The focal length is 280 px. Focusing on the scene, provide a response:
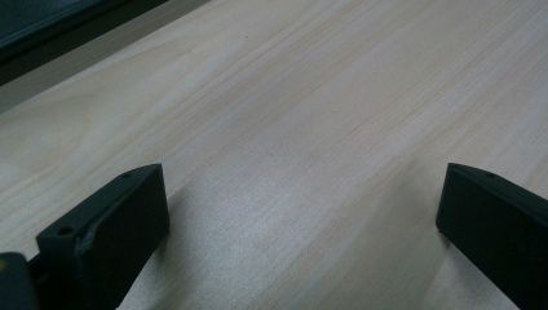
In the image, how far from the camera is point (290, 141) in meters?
0.13

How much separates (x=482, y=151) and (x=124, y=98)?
0.17 metres

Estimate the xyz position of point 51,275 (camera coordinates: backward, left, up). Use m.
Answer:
(-0.054, 0.043, -0.023)

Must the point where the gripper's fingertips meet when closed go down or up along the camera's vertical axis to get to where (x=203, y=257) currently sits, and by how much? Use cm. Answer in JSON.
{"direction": "down", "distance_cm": 3.1}

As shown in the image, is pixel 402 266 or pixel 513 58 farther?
pixel 513 58

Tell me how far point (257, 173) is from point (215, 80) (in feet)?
0.19

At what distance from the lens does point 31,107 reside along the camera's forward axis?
136mm

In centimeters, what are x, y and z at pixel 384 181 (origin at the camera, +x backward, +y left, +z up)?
(-11.8, -4.7, -1.1)

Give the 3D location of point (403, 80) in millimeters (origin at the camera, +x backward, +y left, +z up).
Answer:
(-144, -67, 38)

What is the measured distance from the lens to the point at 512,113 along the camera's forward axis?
13.4cm

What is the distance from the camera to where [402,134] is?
129mm

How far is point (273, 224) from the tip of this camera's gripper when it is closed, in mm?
22

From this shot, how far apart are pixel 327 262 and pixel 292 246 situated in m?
0.01

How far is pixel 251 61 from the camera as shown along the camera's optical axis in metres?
0.15

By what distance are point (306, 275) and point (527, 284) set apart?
0.06 m

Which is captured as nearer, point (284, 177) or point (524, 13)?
point (284, 177)

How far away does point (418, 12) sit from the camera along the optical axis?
168mm

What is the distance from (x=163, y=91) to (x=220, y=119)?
35mm

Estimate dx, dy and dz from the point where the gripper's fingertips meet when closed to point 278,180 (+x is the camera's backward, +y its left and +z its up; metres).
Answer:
(-0.005, 0.008, -0.003)

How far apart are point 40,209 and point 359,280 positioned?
129 millimetres

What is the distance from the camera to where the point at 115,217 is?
6.3cm

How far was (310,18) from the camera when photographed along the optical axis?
166 mm

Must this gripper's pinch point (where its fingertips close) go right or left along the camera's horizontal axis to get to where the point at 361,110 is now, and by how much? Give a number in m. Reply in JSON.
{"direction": "right", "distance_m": 0.032}

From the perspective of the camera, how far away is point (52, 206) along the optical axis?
0.374 feet
